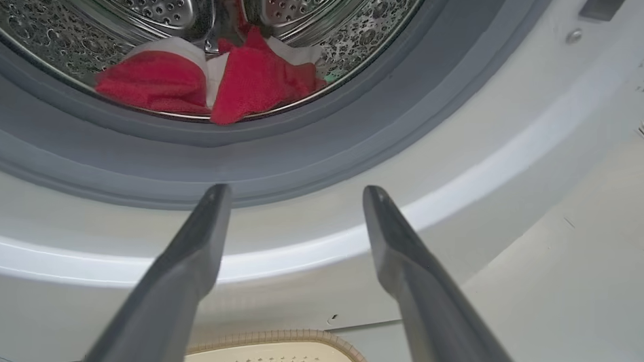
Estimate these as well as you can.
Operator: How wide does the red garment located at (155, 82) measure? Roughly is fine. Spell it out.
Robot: four centimetres
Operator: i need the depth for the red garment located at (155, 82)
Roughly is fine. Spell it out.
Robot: twenty-three centimetres
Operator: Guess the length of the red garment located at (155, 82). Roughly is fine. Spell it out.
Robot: seven centimetres
